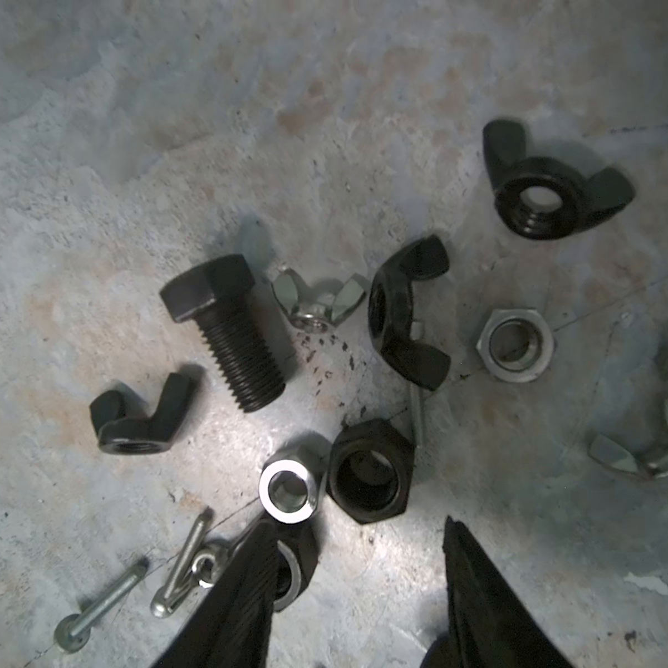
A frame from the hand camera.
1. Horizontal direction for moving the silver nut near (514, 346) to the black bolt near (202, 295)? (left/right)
left
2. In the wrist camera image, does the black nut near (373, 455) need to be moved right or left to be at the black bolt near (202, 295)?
left
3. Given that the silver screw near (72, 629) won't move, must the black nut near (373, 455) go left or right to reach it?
left
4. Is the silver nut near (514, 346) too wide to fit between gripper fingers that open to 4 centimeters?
No.
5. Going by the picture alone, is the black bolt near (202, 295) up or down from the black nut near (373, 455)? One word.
up
